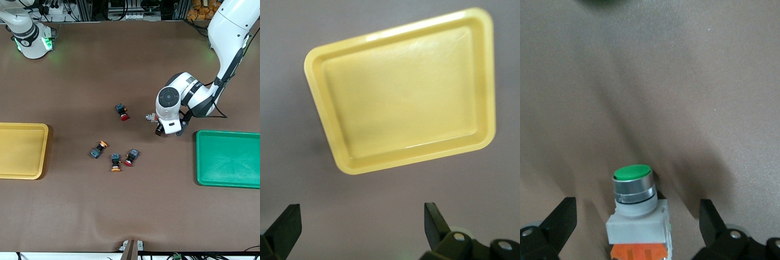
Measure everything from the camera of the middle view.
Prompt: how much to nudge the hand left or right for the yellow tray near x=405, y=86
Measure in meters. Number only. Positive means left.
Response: -0.070

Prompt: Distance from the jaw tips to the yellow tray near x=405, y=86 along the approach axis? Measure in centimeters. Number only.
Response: 26.2

